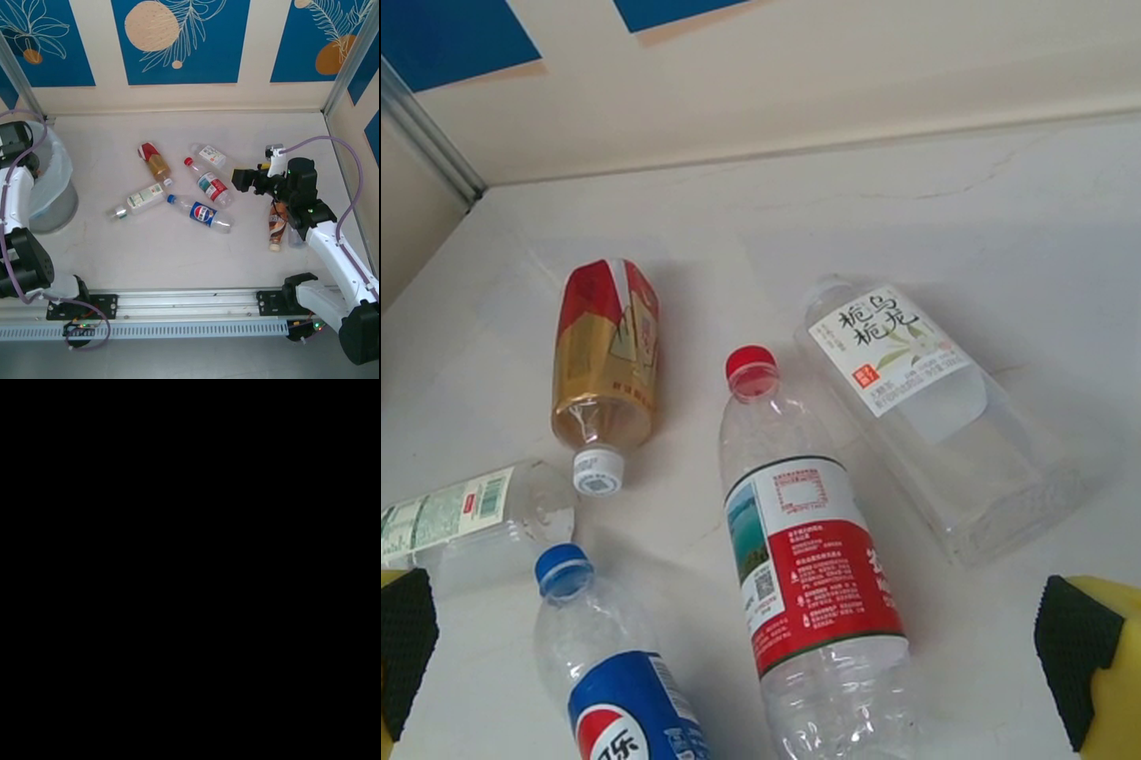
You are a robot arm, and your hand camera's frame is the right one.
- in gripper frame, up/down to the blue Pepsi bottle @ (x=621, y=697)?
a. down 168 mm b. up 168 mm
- a
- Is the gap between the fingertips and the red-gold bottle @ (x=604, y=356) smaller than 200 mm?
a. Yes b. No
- b
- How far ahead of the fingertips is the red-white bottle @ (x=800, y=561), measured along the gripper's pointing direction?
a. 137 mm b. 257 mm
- a
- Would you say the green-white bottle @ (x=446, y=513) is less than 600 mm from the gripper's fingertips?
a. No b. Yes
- b
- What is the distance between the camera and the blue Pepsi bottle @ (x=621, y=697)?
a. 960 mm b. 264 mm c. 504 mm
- b
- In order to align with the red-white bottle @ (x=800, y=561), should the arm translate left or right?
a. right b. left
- a
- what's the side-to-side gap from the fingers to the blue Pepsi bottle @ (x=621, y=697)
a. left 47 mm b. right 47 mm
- a
